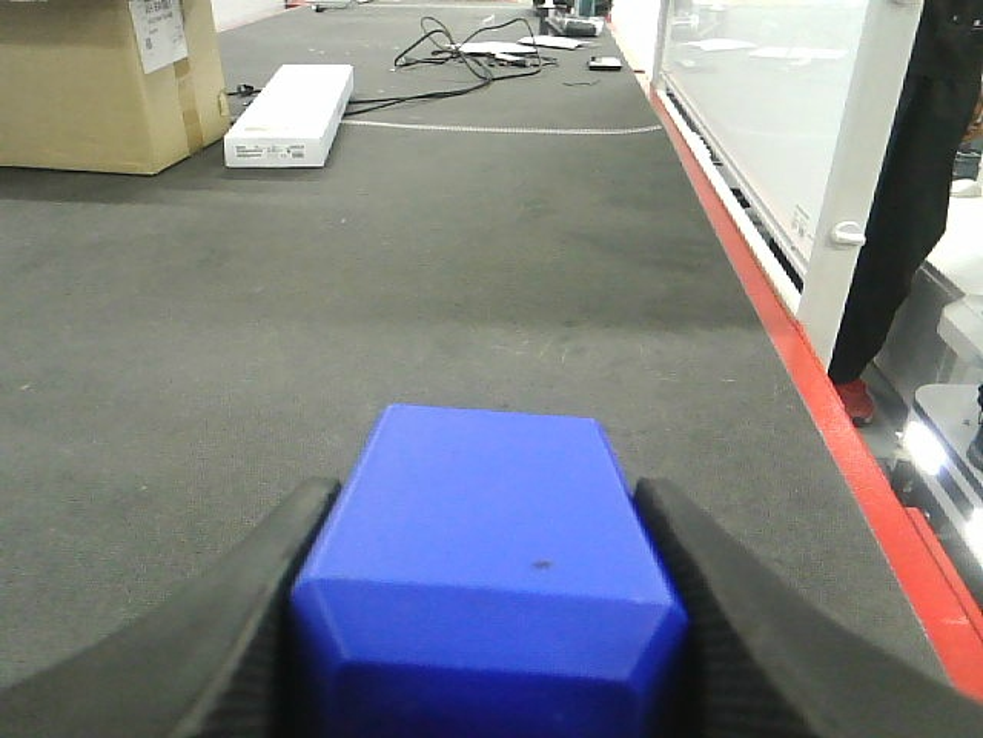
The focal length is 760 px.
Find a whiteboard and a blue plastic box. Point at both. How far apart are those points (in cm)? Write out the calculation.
Whiteboard: pixel (759, 69), depth ≈ 95.6 cm
Blue plastic box: pixel (483, 592), depth ≈ 8.4 cm
Gap in the image plane ≈ 49.9 cm
Depth gap = 95.6 - 8.4 = 87.2 cm
Total distance = √(gap in the image plane² + depth gap²) = √(49.9² + 87.2²) = 100.5 cm
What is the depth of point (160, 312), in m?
0.718
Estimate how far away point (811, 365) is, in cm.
64.9
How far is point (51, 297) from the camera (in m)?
0.740
